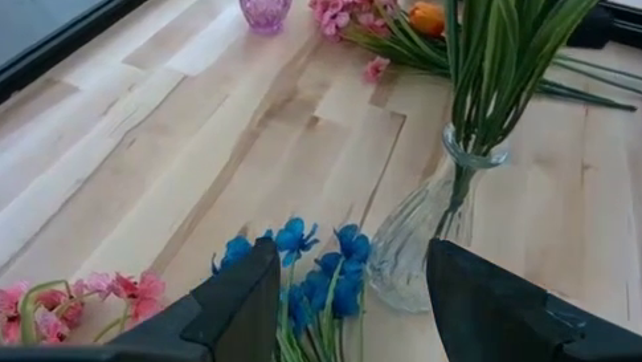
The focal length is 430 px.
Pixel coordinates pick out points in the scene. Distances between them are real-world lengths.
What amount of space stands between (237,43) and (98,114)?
0.178 meters

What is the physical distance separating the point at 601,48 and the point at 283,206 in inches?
19.24

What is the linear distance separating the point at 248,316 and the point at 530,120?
0.460m

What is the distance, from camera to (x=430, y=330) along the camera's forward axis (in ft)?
0.989

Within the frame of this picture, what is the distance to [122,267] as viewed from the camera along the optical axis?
31.1 cm

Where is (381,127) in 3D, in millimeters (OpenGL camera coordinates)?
(60, 53, -429)

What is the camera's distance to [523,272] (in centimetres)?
33.7

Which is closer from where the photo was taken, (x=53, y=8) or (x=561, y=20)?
(x=561, y=20)

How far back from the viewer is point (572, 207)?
0.385 meters

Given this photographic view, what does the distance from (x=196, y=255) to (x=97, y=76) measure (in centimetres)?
24.7

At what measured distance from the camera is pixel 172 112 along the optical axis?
419 millimetres

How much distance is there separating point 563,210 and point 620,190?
0.072 metres

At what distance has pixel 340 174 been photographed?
38.6 cm

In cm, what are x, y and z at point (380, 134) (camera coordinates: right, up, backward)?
(5.8, 4.6, -42.3)

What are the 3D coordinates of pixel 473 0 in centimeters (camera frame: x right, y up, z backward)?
(6.0, 7.1, -16.9)

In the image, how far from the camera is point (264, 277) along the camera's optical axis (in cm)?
8.4

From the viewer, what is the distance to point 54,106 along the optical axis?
0.410m

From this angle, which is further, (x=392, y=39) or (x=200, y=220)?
(x=392, y=39)

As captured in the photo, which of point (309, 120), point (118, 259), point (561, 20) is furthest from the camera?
point (309, 120)

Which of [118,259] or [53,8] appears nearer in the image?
[118,259]

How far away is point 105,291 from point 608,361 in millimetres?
274

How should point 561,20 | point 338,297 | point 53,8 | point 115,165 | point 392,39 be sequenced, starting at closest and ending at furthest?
1. point 561,20
2. point 338,297
3. point 115,165
4. point 392,39
5. point 53,8

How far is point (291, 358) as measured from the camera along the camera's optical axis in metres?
0.248
